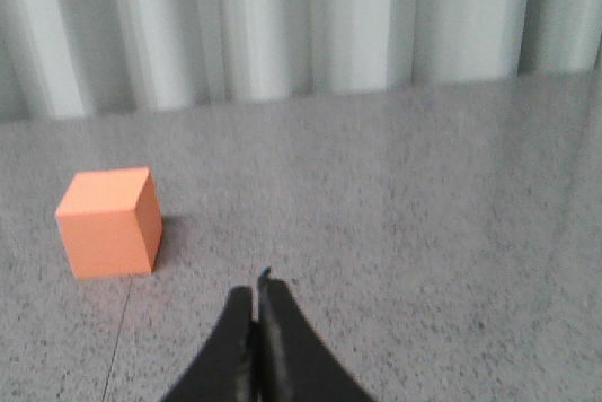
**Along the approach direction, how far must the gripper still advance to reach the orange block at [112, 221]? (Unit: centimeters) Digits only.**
27.1

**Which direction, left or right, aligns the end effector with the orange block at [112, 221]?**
left

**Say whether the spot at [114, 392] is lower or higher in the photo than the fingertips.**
lower

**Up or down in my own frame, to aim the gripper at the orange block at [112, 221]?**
down

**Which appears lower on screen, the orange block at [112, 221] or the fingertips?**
the fingertips

